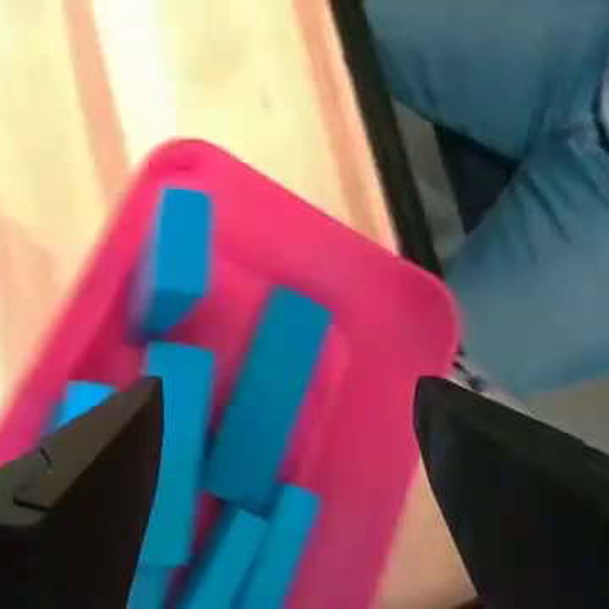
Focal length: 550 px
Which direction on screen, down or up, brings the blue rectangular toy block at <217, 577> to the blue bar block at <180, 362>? up
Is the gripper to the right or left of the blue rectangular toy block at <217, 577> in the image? right
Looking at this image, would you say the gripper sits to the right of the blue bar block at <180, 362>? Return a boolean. true
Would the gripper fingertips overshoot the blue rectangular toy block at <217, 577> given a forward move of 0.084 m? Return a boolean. true
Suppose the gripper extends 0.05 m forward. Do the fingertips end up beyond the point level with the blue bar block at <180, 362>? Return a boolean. false
